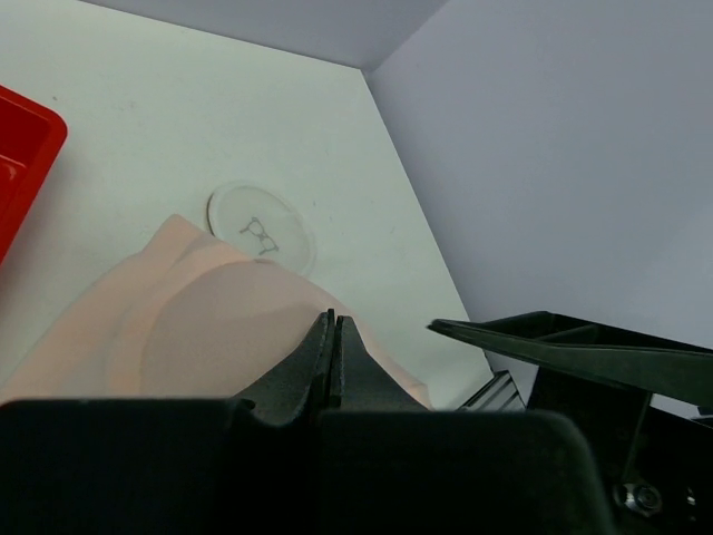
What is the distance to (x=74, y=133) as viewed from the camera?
47.3 centimetres

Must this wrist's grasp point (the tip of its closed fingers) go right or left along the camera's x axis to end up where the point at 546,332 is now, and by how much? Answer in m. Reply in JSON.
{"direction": "right", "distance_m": 0.097}

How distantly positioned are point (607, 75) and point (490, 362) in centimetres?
56.0

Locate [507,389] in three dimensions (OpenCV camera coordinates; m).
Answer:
(0.309, 0.241, 0.880)

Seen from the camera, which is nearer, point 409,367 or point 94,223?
point 94,223

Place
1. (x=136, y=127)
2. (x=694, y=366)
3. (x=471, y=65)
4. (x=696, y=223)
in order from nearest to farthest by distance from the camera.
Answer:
(x=694, y=366)
(x=136, y=127)
(x=696, y=223)
(x=471, y=65)

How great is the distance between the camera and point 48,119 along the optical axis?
0.383 metres

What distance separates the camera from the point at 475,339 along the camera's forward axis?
165 millimetres

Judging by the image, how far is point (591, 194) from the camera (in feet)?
2.418

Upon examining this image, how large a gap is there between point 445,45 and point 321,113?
0.970 ft

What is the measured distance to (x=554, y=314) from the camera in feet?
0.699

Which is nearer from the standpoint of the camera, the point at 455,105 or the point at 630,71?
the point at 630,71

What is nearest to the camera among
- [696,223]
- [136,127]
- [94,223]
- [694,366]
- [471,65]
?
[694,366]

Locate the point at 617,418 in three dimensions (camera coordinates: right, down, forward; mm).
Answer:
(108, 61, 178)

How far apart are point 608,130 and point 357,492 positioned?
0.828m

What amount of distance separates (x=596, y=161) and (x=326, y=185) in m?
0.453

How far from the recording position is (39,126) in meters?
0.385

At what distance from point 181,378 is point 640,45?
79.7 cm

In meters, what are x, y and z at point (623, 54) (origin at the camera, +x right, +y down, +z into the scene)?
(0.419, -0.338, 0.673)

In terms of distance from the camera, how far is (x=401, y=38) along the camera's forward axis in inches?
34.99

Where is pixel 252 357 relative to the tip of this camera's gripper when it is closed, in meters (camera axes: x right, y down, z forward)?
(-0.037, 0.019, 0.033)

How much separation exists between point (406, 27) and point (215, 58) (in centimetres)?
40.3

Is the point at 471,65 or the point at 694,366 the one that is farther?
the point at 471,65

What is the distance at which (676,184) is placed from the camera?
65.8 cm

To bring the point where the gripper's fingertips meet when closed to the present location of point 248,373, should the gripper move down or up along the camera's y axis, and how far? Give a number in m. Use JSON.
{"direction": "down", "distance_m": 0.025}

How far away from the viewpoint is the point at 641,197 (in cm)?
69.2

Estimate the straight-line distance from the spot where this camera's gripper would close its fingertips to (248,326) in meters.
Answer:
0.054
